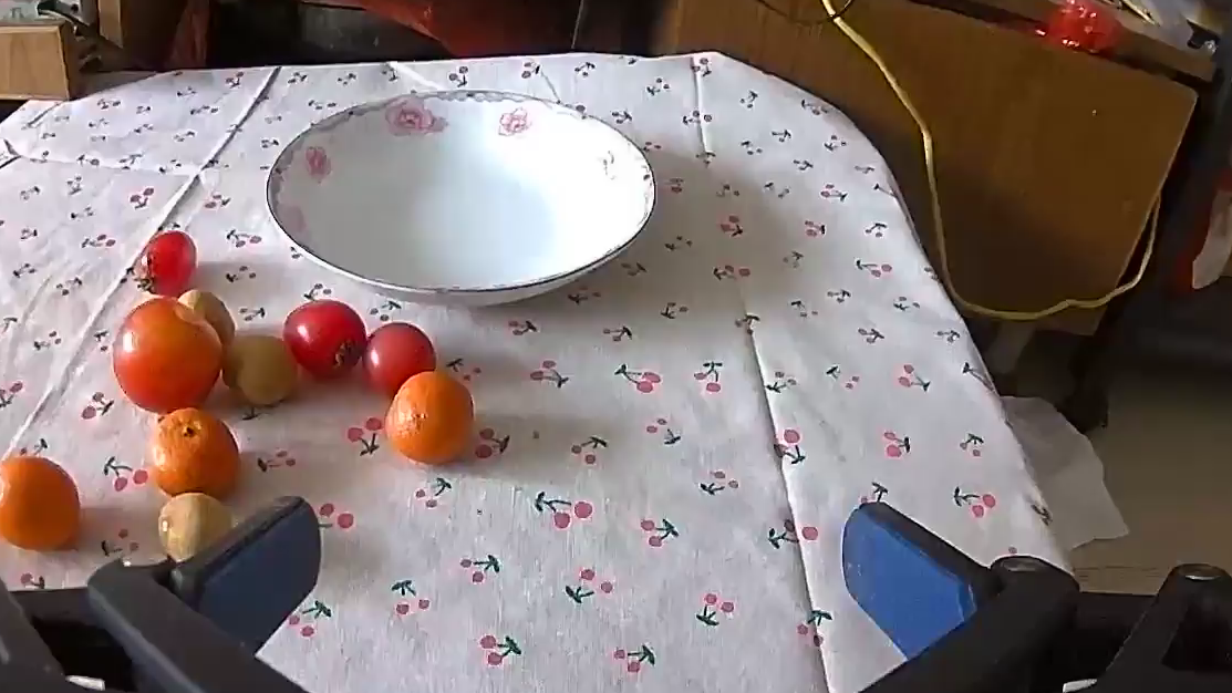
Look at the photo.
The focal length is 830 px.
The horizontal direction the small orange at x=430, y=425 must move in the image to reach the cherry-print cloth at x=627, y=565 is right.
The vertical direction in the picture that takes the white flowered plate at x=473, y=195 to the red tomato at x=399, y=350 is down.
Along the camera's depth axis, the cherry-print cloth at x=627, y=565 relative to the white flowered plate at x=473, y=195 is closer.
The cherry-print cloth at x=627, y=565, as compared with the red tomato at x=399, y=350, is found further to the right in the image.
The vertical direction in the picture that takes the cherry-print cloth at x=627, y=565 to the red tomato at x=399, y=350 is up.
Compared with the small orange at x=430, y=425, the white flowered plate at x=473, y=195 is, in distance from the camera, farther.
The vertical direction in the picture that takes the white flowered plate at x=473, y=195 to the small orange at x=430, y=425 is down.
